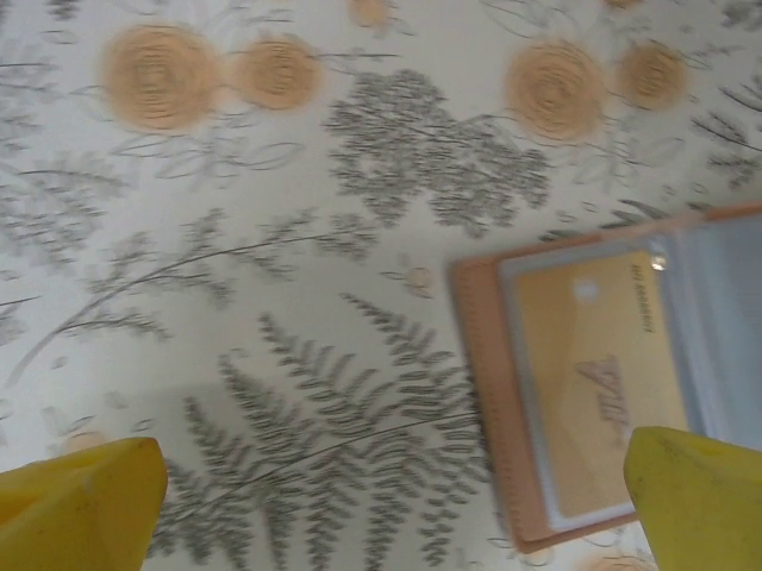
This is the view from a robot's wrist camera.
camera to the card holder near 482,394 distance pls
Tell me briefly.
Seen from the camera, the card holder near 482,394 lies at a depth of 0.163 m.

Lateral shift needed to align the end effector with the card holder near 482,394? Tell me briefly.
Measured left/right from the fingertips, the card holder near 482,394 sits 0.032 m right.

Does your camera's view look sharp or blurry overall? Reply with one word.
Blurry

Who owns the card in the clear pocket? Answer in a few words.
Can't tell from the photo.

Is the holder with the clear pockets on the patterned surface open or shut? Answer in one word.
Open

